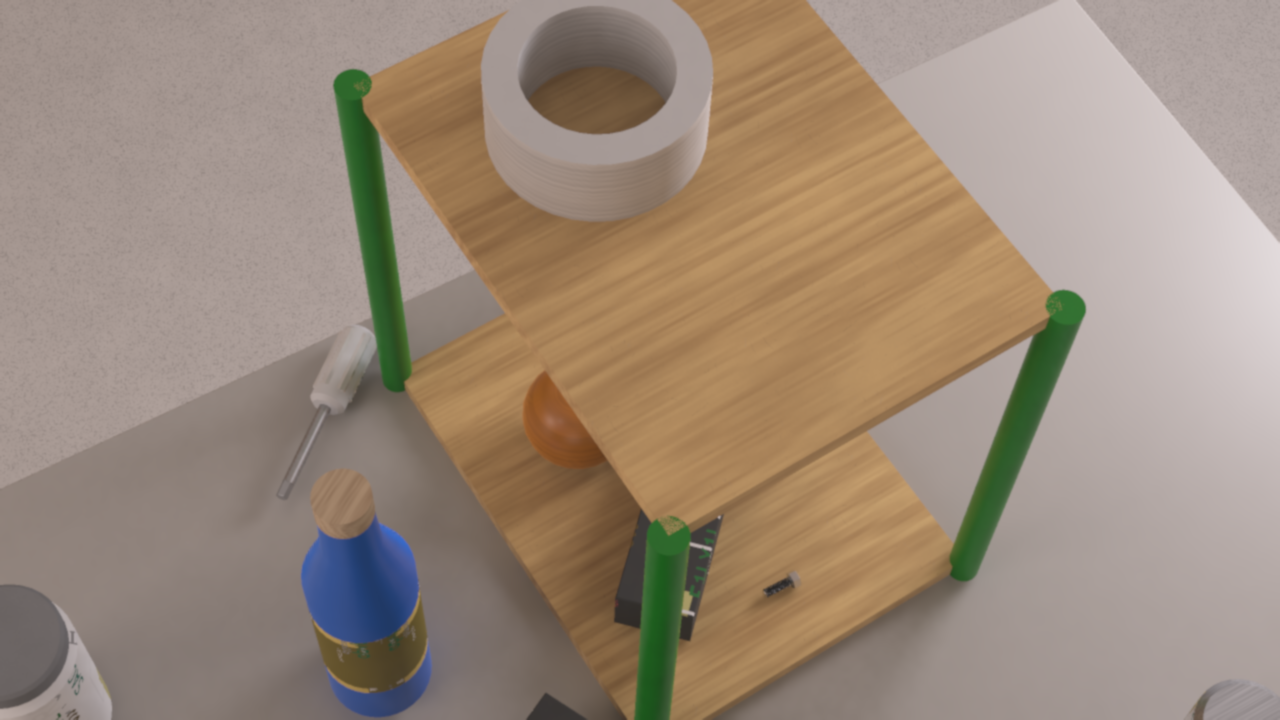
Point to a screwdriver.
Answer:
(333, 391)

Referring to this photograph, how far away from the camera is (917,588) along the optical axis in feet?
4.07

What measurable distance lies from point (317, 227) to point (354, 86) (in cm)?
145.5

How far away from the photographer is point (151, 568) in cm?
124.5

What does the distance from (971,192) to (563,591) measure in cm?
39.6

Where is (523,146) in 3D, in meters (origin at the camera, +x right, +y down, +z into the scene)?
(-0.054, -0.099, 0.976)

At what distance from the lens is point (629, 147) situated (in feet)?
3.19

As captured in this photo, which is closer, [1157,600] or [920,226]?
[920,226]

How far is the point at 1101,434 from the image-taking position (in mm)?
1306

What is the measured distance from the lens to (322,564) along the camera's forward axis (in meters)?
1.06

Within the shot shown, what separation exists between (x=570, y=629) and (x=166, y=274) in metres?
1.35

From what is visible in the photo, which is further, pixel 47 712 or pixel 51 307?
pixel 51 307

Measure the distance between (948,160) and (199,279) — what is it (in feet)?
4.14

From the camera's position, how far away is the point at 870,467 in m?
1.28

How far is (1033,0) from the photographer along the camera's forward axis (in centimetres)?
267.7

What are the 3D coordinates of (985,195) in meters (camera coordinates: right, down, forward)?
(0.229, -0.109, 1.392)

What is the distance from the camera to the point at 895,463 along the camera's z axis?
1293 mm

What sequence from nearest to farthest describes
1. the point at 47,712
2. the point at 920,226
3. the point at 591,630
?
the point at 920,226 < the point at 47,712 < the point at 591,630

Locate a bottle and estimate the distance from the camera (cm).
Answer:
(364,601), 107.2 cm
